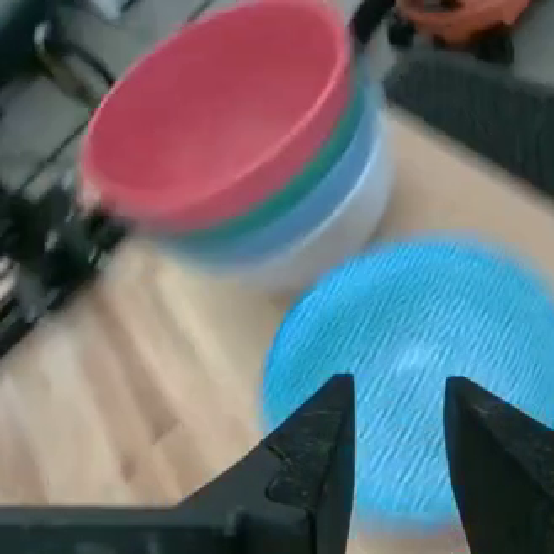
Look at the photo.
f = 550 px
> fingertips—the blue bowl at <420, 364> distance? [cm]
about 11.3 cm
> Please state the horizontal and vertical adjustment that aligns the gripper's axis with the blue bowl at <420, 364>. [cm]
right: 1.8 cm, down: 4.4 cm
